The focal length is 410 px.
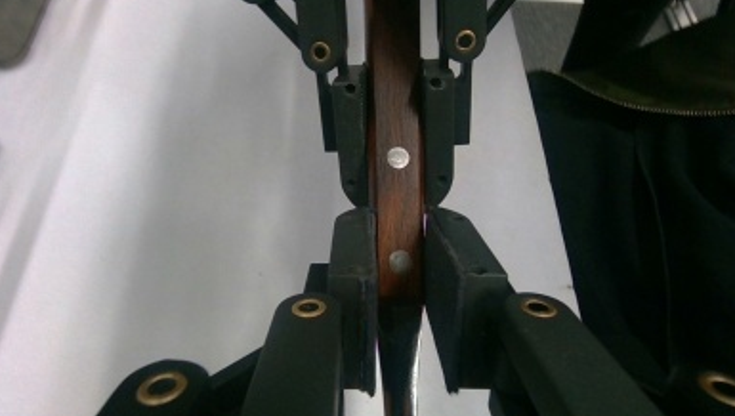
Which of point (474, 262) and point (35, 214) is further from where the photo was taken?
point (35, 214)

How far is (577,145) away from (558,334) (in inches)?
10.57

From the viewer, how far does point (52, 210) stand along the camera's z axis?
0.175 meters

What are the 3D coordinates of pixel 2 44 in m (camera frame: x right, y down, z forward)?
(-0.178, -0.080, 0.199)

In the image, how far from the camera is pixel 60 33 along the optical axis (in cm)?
21.9

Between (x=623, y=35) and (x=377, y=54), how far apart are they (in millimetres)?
358

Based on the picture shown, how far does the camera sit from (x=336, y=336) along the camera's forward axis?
0.204ft

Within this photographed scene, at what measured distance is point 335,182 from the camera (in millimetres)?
188

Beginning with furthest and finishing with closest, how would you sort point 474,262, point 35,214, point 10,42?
point 10,42
point 35,214
point 474,262

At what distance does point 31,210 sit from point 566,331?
0.686 ft

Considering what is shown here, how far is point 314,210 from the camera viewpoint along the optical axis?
0.181 m

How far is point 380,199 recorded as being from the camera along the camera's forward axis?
0.303 ft

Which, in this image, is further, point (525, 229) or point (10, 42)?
point (10, 42)

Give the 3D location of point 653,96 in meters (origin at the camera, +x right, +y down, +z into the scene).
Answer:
(0.206, -0.080, 0.301)

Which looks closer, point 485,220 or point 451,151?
point 451,151

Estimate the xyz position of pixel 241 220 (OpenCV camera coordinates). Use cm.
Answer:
(-5.4, 0.5, 17.7)

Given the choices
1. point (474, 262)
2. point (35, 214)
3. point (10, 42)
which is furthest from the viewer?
point (10, 42)

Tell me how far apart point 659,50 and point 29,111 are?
0.415 meters

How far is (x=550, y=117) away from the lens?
0.314 metres

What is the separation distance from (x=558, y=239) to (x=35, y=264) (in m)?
0.220

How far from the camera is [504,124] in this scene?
0.673 feet

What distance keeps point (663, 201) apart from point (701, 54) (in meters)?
0.121

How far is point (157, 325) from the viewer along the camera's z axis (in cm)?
15.7
